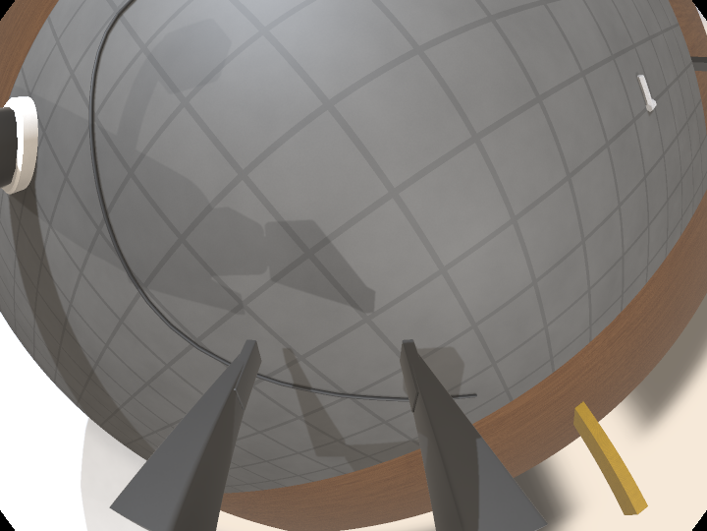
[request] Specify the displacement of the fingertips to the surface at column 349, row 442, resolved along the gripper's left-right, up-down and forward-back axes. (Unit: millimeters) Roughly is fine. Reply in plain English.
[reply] 9 mm to the right, 169 mm down and 41 mm forward to reach the surface at column 349, row 442.
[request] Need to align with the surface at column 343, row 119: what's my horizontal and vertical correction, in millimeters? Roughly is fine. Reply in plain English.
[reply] 9 mm to the right and 115 mm up to line up with the surface at column 343, row 119.
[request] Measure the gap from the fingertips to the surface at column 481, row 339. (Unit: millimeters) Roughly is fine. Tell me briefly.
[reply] About 123 mm straight-line.
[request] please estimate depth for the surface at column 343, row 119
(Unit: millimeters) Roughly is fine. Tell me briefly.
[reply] About 119 mm.
